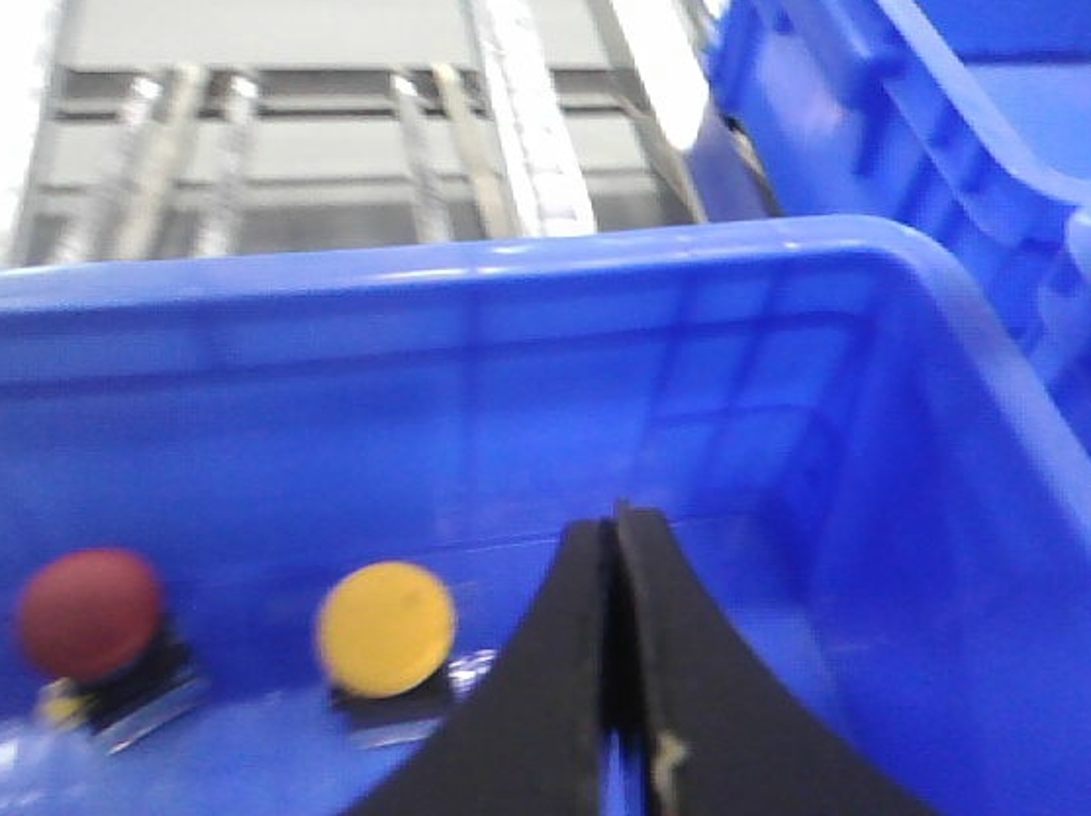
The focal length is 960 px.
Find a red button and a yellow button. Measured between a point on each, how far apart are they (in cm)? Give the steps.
Red button: at (91, 609), depth ≈ 26.7 cm
Yellow button: at (388, 619), depth ≈ 27.7 cm
Difference across the image ≈ 8.0 cm
Depth difference = 27.7 - 26.7 = 1.0 cm
Distance = √(difference across the image² + depth difference²) = √(8.0² + 1.0²) = 8.1 cm
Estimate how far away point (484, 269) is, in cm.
25.8
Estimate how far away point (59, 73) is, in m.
0.574
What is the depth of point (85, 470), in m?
0.284
